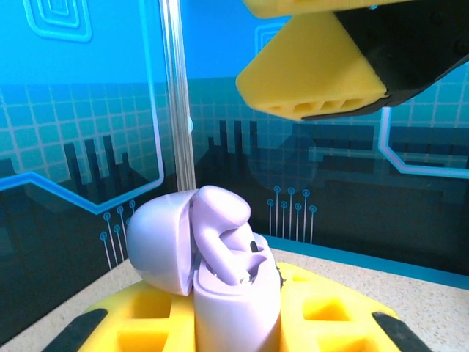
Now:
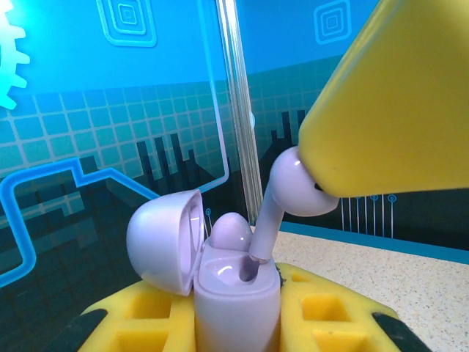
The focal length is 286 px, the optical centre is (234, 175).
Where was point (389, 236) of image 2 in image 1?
[308, 242]
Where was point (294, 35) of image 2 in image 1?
[235, 49]
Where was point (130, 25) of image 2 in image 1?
[61, 16]
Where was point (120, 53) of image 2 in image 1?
[47, 46]
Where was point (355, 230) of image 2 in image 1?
[280, 236]
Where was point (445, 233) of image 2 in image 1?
[353, 241]
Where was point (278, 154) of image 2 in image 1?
[213, 160]
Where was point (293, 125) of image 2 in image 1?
[230, 134]
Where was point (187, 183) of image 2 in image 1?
[119, 187]
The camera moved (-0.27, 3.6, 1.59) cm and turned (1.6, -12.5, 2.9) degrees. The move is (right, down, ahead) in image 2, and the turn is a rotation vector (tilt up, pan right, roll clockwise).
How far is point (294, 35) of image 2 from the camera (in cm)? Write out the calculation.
In image 1: (235, 49)
Lens distortion: small
Without the rotation = (235, 49) rotated by (-1.6, 12.5, -2.9) degrees = (292, 54)
Shift in y = 54 - 35 = 19 px
Pixels from centre = 54 - 175 = -121 px
Depth = (focal length * move down - pixels from centre * move ahead) / shift = (286 * 3.6 - (-121) * 1.59) / 19 = (1029.6 - (-192.39)) / 19 = 1221.99 / 19 = 64.3 cm
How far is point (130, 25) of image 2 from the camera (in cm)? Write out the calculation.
In image 1: (61, 16)
Lens distortion: small
Without the rotation = (61, 16) rotated by (-1.6, 12.5, -2.9) degrees = (133, 48)
Shift in y = 48 - 25 = 23 px
Pixels from centre = 48 - 175 = -127 px
Depth = (focal length * move down - pixels from centre * move ahead) / shift = (286 * 3.6 - (-127) * 1.59) / 23 = (1029.6 - (-201.93)) / 23 = 1231.53 / 23 = 53.5 cm
